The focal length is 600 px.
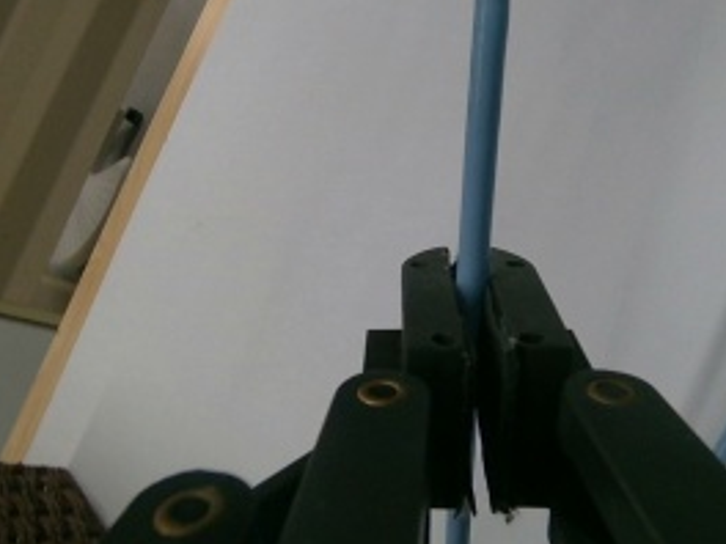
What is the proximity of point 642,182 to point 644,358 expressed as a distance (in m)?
0.057

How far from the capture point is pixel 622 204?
0.611ft

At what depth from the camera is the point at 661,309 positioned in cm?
16.8

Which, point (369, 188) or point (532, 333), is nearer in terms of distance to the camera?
point (532, 333)

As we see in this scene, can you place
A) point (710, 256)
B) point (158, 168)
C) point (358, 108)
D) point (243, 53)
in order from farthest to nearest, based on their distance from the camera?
point (158, 168) → point (243, 53) → point (358, 108) → point (710, 256)

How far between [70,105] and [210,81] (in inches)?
42.90

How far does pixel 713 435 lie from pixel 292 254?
0.653ft

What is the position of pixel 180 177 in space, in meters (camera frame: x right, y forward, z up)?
(-0.121, 0.404, 0.063)

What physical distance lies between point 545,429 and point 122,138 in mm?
2201

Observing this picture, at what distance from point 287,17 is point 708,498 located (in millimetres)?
378

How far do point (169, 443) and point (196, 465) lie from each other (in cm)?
2.9

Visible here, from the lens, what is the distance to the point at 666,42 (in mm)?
192

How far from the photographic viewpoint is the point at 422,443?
0.064 metres

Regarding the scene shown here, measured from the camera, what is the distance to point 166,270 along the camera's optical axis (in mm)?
377

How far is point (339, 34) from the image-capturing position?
329mm

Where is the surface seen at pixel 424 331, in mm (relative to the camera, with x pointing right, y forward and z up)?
(9, 82, -8)

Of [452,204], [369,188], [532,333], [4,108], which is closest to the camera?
[532,333]

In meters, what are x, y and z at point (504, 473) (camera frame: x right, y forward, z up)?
(0.019, 0.081, -0.028)

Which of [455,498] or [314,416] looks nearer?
[455,498]

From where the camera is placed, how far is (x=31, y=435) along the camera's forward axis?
0.481m

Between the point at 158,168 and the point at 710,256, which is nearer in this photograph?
the point at 710,256

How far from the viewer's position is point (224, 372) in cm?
30.4

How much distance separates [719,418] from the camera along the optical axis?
150 millimetres
